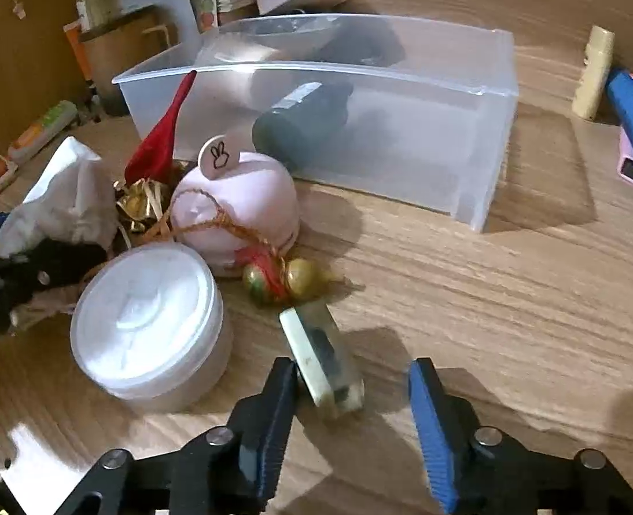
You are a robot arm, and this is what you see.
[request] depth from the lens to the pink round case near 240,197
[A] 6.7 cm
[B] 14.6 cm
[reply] B
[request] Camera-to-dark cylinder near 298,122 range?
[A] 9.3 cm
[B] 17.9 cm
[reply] B
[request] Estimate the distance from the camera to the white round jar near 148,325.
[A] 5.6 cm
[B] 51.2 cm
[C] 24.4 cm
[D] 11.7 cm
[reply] D
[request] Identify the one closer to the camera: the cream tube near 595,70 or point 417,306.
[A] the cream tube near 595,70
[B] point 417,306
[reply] B
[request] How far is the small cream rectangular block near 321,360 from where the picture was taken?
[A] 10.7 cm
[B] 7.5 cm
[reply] A
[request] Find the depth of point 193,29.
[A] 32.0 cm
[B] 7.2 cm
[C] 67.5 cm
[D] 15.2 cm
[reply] A
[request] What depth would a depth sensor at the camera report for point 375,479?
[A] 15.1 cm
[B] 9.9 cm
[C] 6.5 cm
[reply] B
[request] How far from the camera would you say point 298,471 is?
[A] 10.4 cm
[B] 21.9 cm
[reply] A
